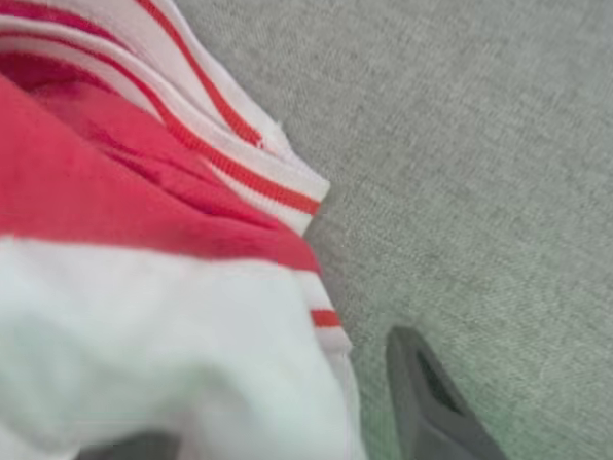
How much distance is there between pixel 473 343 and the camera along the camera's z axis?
0.12m

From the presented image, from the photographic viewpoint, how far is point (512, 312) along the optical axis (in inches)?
4.98

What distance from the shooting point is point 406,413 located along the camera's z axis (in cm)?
9.0

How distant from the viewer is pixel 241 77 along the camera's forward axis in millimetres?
136

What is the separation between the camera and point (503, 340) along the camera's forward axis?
0.12 m

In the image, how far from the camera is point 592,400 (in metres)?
0.12

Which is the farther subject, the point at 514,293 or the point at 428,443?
the point at 514,293

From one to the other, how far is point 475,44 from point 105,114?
0.328 ft

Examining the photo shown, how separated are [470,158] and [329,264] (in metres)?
0.05

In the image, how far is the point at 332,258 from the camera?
4.97 inches

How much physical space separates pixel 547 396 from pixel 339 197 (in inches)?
2.71

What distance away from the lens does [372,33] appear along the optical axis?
5.62 inches

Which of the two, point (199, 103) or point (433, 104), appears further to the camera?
point (433, 104)

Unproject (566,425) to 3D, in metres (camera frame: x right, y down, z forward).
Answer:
(0.061, 0.046, 0.121)

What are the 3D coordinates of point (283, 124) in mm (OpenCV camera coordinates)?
(-6, -27, 133)

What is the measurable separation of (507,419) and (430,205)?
5.4 centimetres

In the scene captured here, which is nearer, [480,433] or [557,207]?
[480,433]
